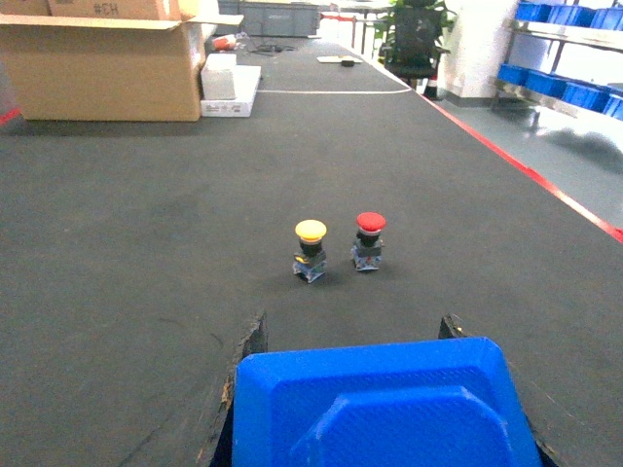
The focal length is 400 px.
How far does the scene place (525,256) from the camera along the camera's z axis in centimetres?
60.4

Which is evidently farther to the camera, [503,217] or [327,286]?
[503,217]

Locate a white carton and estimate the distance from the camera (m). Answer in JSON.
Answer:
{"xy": [228, 82], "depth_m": 1.093}

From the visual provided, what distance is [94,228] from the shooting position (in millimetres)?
628

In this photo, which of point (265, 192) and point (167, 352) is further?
point (265, 192)

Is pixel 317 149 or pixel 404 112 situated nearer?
pixel 317 149

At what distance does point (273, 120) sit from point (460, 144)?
1.716ft

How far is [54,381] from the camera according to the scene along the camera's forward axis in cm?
38.8

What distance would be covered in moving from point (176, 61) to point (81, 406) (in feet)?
2.904

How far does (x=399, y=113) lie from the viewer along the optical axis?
124.0 centimetres

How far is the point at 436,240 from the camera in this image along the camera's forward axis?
0.627 m

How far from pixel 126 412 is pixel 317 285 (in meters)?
0.257

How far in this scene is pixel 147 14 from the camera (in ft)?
3.112

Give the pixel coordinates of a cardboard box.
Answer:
(102, 68)

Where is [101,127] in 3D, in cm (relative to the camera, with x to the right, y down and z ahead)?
(-56.2, -29.9, 101.6)

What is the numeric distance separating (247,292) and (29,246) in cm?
34.9

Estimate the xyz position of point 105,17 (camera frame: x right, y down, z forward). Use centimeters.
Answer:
(-51.4, -54.5, 94.7)

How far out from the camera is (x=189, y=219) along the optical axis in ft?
2.166

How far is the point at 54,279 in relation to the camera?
0.518 metres
